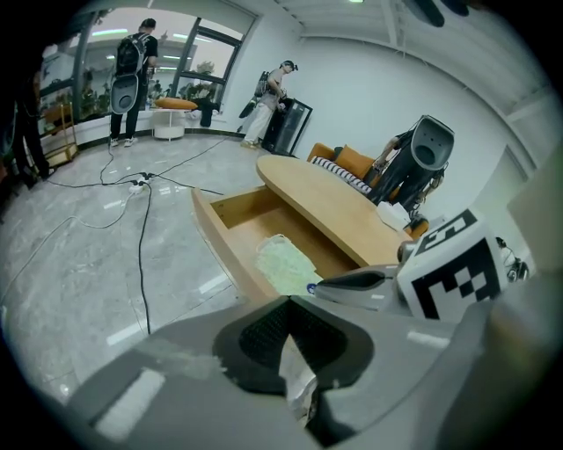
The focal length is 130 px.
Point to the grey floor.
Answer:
(88, 256)

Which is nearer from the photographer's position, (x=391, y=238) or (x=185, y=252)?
(x=391, y=238)

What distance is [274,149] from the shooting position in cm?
214.8

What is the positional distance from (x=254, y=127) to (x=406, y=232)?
244.5 cm

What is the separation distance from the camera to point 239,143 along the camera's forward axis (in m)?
2.000

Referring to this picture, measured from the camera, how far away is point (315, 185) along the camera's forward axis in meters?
0.371

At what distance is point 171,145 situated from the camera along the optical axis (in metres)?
1.155

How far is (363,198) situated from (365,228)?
0.300m

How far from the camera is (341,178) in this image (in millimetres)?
1402

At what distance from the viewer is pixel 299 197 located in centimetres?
27.0

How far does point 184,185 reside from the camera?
78.1 cm

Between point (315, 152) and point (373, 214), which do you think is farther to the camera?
point (315, 152)

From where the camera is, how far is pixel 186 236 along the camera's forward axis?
0.548m

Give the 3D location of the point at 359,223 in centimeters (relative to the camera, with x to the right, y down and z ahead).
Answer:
(18.3, -1.2, 30.1)

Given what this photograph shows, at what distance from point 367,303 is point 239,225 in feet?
0.945

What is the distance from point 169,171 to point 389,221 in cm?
143.3

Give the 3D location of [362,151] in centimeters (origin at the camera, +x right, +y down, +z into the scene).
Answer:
(113.6, -112.8, 161.4)

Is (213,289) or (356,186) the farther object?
(356,186)
